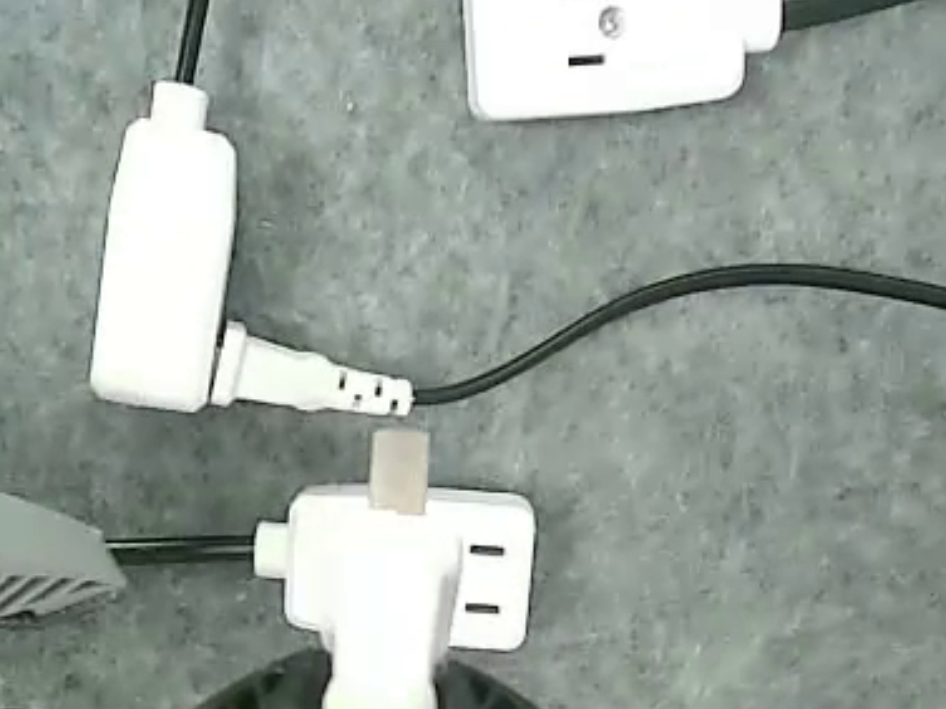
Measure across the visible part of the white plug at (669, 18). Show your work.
Physical size: about 5.8 cm
Endpoints: (467, 31), (781, 12)
Size in pixels = sqrt((781 - 467)^2 + (31 - 12)^2) = 315 px
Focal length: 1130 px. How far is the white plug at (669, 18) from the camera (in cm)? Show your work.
Depth = focal length * physical size / size in pixels = 1130 * 5.8 / 315 = 20.8 cm
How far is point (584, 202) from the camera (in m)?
0.23
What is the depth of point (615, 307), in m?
0.23
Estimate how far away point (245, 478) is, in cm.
23.8
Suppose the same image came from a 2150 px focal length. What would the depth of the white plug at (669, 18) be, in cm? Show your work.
Depth = focal length * physical size / size in pixels = 2150 * 5.8 / 315 = 39.6 cm
